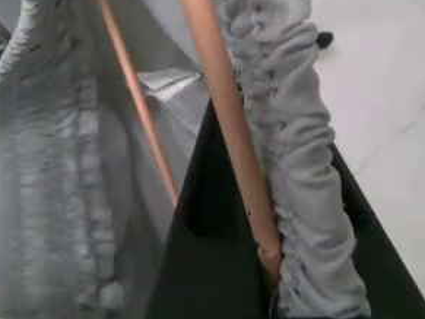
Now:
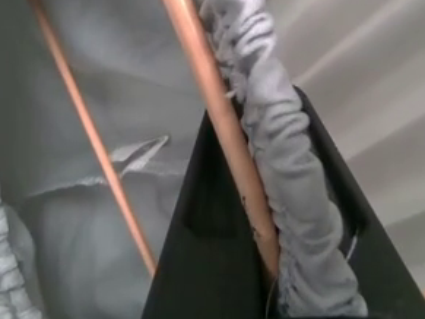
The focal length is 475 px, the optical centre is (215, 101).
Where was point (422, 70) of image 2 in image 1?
out of view
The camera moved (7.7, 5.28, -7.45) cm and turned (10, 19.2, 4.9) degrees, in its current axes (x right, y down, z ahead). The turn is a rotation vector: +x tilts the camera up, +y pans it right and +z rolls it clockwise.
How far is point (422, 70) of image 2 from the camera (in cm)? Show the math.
Match in image 1: out of view, so can't triangulate
Depth: about 109.0 cm
